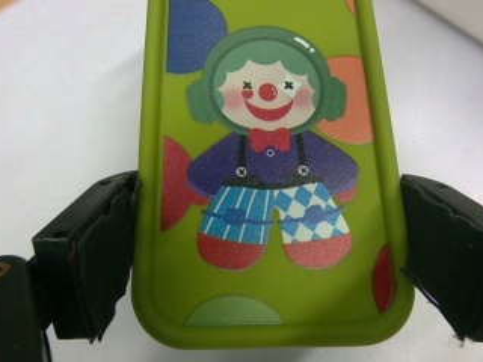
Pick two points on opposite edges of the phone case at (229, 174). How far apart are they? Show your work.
Real size ≈ 6.9 cm
Edges: (139, 174), (397, 174)
Apparent size = 397 - 139 = 258 px
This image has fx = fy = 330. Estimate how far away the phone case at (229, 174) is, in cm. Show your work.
Distance from the camera = focal length × real size / apparent size = 330 × 6.9 / 258 = 8.8 cm
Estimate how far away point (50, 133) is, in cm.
18.5
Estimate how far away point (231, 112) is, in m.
0.091
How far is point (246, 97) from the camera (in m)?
0.092
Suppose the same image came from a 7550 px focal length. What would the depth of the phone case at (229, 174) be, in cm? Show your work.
Distance from the camera = focal length × real size / apparent size = 7550 × 6.9 / 258 = 201.9 cm
